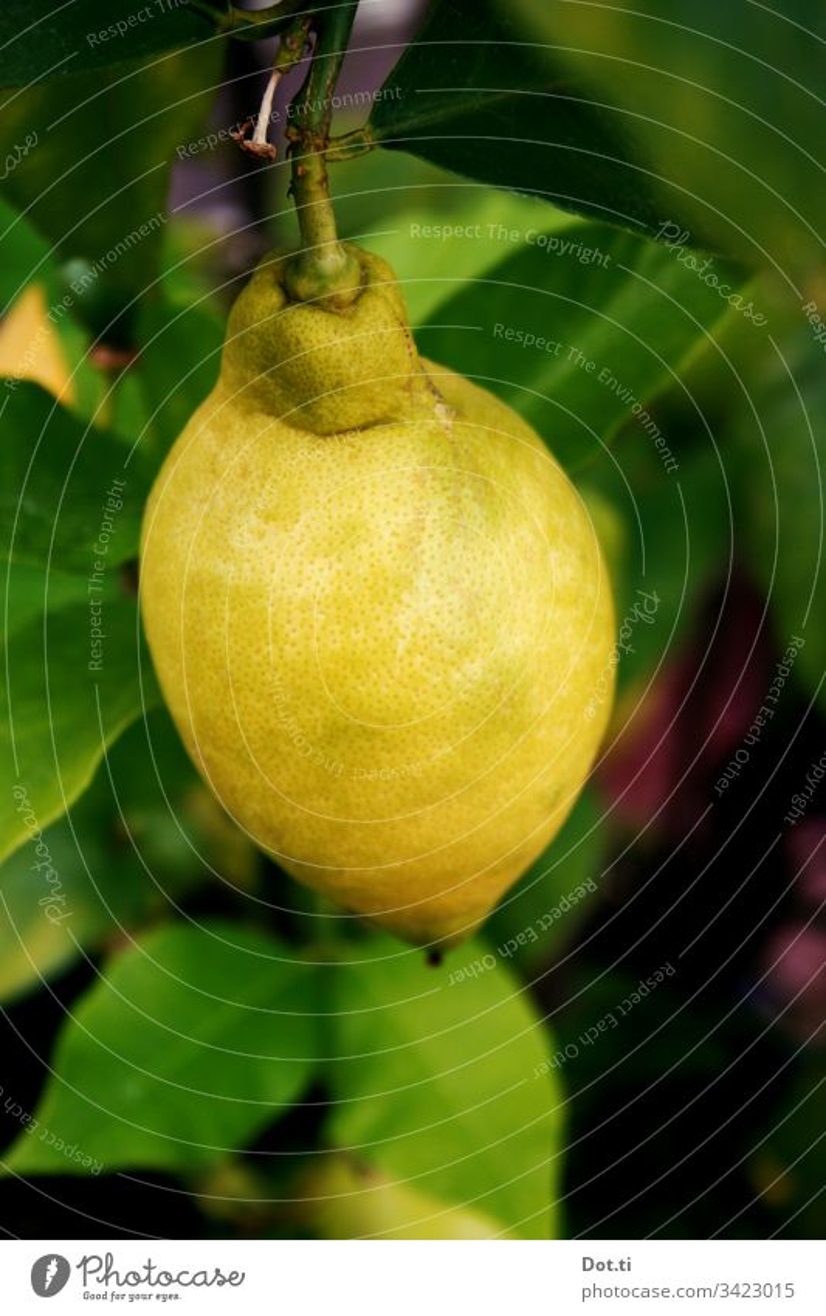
Operator: how far the dark green leaf at (580,332) from the lemon at (377,613)
Robot: 87 millimetres.
Operator: Would the lemon at (377,613) go between two walls 90 millimetres apart? Return a boolean.
Robot: True
Operator: The lemon at (377,613) and the dark green leaf at (580,332): which one is nearer to the camera?
Robot: The lemon.
Operator: How long is the lemon at (377,613) in actual size?
Robot: 92 millimetres.
